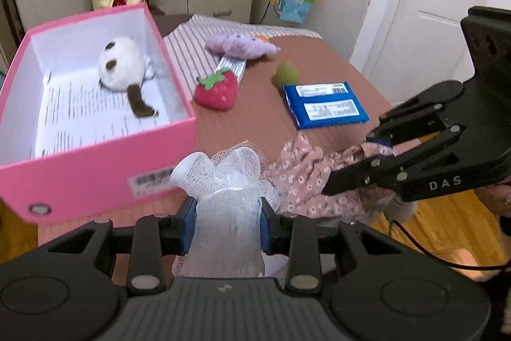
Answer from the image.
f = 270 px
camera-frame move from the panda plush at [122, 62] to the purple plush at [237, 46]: 16.9 cm to the right, 3.8 cm up and 5.2 cm forward
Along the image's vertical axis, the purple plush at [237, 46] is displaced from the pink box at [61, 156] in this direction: up.
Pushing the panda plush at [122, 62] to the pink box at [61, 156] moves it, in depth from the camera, closer
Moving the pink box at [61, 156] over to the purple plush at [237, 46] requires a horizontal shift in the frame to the right.
